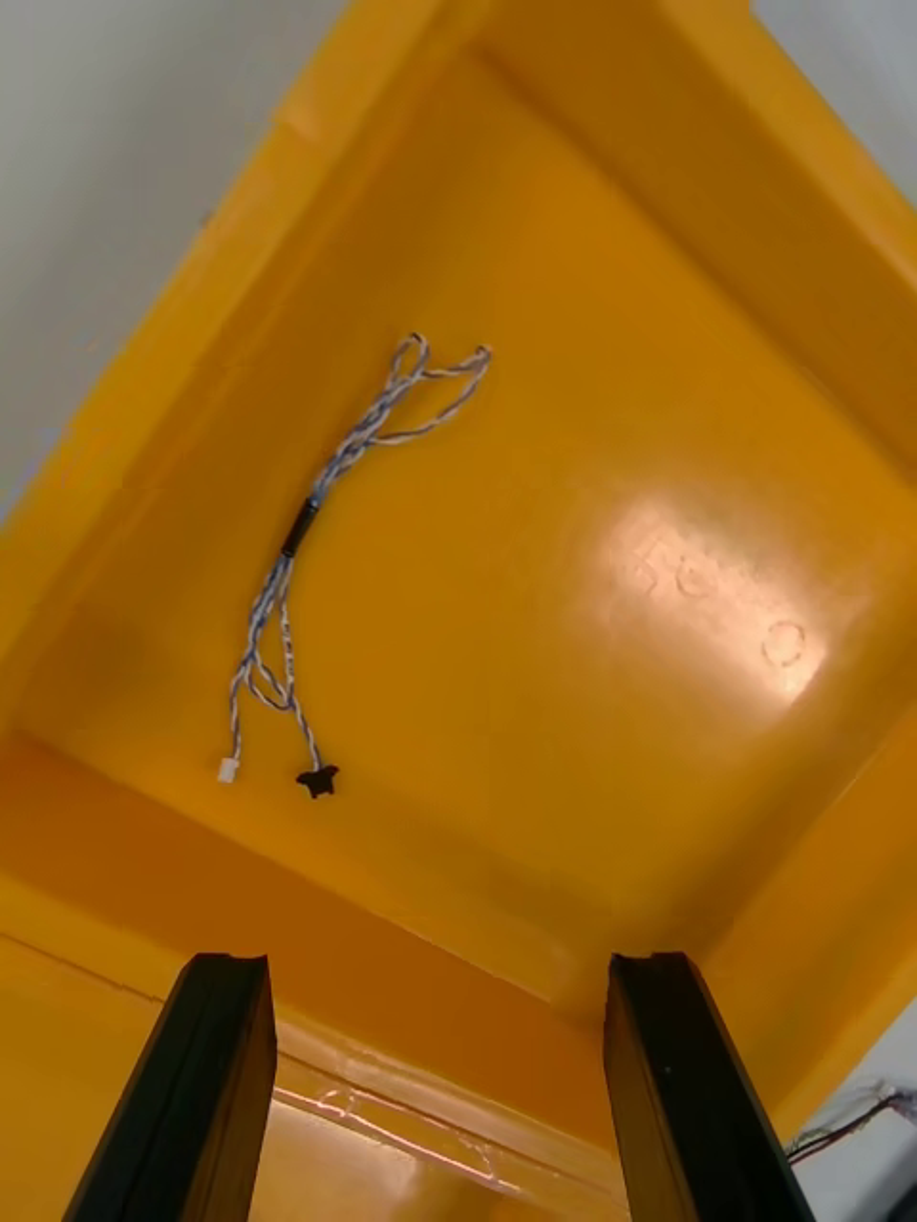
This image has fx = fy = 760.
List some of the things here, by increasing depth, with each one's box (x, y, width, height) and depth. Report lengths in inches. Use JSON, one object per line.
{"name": "twisted wire cable", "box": [218, 332, 273, 466], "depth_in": 9.9}
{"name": "yellow plastic bin", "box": [0, 0, 917, 1216], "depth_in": 11.5}

